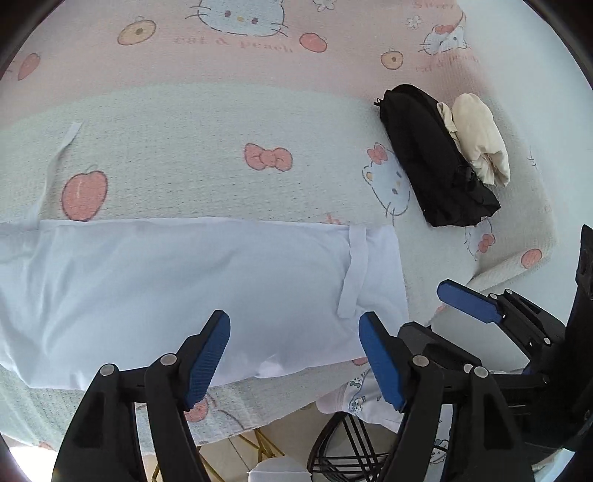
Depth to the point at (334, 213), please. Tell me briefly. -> 219 millimetres.
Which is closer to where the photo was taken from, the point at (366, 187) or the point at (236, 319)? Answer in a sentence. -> It's the point at (236, 319).
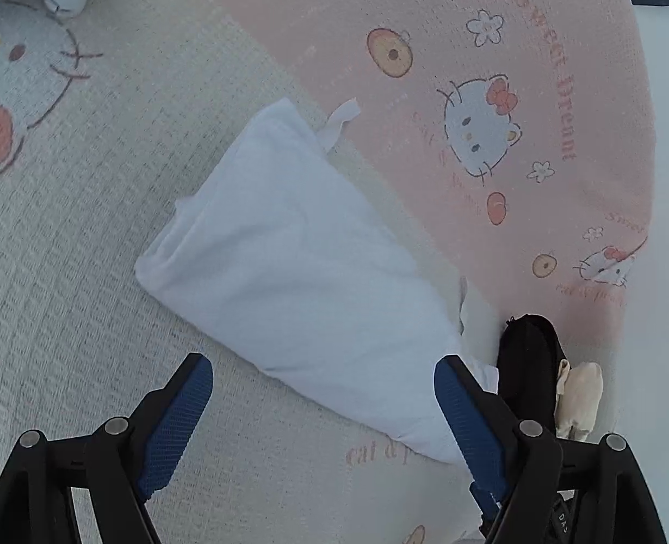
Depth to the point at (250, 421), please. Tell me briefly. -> 175 millimetres.
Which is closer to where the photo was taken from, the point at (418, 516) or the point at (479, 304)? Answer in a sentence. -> It's the point at (418, 516).
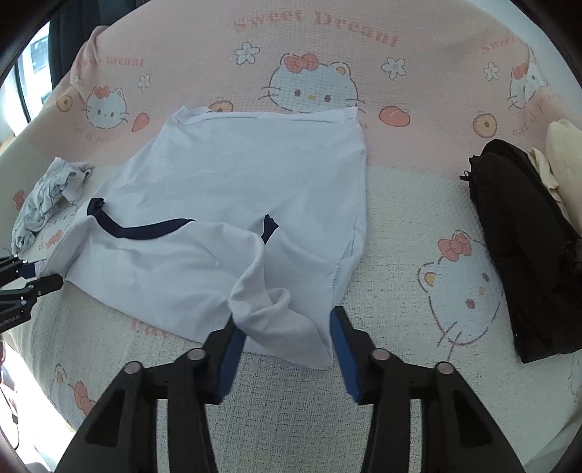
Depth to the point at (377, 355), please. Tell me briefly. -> 74 millimetres.
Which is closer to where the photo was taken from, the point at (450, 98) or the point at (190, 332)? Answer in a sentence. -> It's the point at (190, 332).
